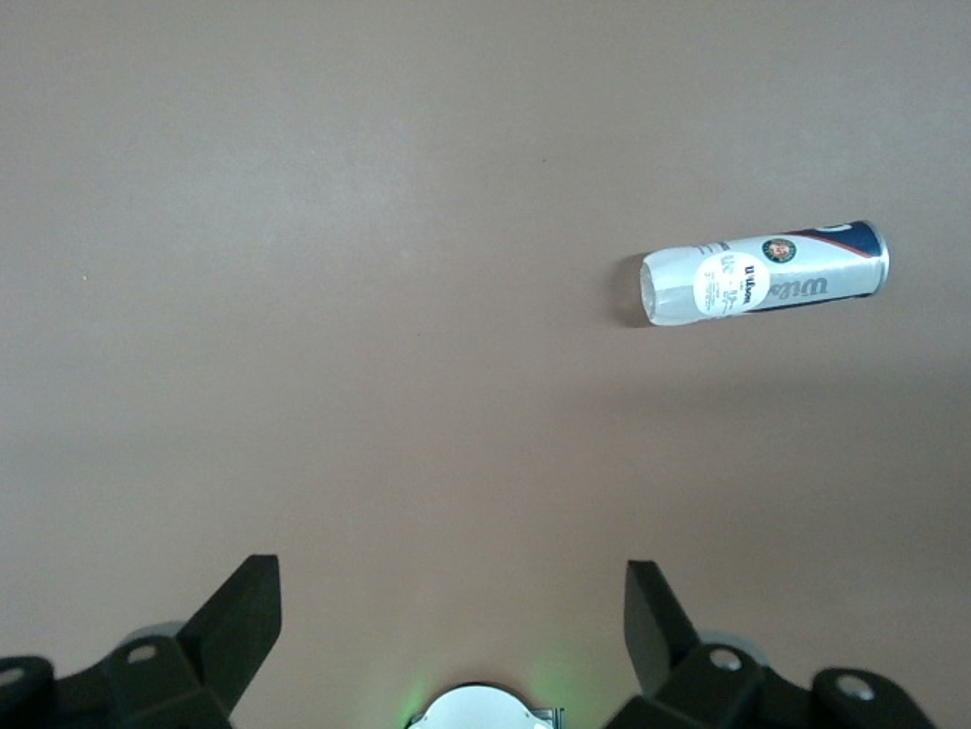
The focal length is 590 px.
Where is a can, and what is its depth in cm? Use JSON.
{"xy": [692, 284], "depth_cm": 54.5}
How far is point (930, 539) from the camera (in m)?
0.67
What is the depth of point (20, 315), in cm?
64.5
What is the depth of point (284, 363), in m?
0.65
